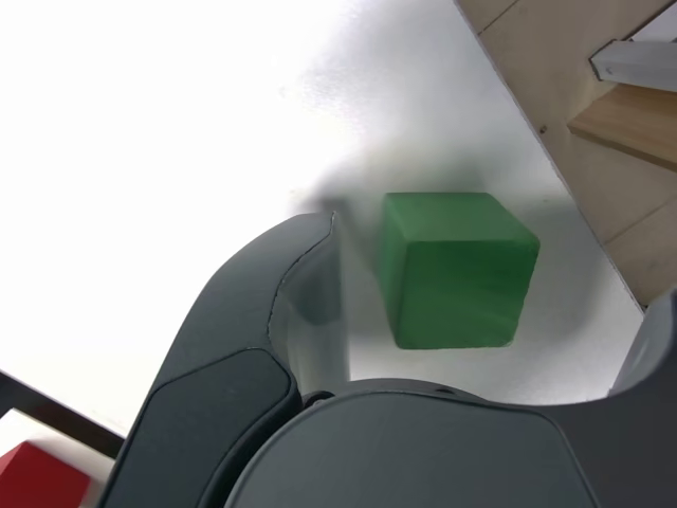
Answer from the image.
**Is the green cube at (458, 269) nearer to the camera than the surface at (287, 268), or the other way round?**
the surface at (287, 268)

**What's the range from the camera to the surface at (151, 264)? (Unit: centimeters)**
roughly 15.9 cm

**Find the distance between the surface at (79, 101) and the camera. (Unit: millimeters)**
roughly 131 mm

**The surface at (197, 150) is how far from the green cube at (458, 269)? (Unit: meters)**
roughly 0.094 m

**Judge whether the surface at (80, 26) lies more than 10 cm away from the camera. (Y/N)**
Y

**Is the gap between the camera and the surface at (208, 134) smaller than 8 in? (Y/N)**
Y

